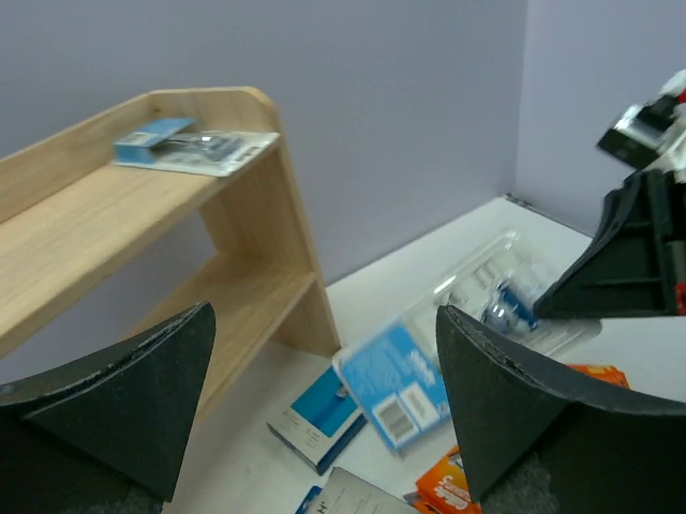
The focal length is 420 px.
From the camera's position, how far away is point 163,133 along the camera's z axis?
1.660ft

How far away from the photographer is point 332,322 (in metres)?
0.704

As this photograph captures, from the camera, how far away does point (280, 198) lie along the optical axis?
56.1 centimetres

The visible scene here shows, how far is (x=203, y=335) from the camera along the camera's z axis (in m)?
0.136

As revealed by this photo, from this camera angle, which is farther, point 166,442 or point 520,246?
point 520,246

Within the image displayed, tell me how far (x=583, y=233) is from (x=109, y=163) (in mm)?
910

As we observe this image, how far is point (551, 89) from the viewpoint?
891 mm

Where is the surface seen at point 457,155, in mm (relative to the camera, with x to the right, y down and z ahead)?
(261, -238, 944)

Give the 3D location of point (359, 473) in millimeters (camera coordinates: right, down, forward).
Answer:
(27, 300, 592)

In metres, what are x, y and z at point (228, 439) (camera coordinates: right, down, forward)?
(-0.179, 0.285, 0.672)

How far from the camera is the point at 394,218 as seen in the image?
939 mm

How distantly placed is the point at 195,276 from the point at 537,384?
648 millimetres

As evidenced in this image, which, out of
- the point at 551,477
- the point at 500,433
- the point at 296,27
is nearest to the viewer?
the point at 551,477

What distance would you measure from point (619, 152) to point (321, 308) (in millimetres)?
457

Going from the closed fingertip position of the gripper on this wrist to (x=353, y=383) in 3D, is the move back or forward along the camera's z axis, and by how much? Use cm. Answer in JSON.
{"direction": "forward", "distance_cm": 20.5}

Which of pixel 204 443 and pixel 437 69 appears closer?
pixel 204 443

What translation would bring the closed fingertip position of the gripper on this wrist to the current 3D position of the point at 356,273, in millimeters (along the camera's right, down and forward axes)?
(40, 9, 789)

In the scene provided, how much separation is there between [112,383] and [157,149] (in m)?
0.489

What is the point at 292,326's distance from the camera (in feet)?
2.470

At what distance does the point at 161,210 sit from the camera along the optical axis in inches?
15.36

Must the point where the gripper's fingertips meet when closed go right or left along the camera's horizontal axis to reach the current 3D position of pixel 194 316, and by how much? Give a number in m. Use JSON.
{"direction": "left", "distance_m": 0.039}

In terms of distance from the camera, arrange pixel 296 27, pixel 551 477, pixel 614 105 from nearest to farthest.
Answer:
1. pixel 551 477
2. pixel 296 27
3. pixel 614 105

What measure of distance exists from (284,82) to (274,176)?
223 millimetres

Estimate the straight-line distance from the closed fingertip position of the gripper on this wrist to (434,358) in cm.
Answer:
20.6

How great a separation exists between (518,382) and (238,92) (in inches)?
19.05

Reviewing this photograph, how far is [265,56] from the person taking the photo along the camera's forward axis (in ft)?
2.102

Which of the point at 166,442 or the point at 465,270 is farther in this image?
the point at 465,270
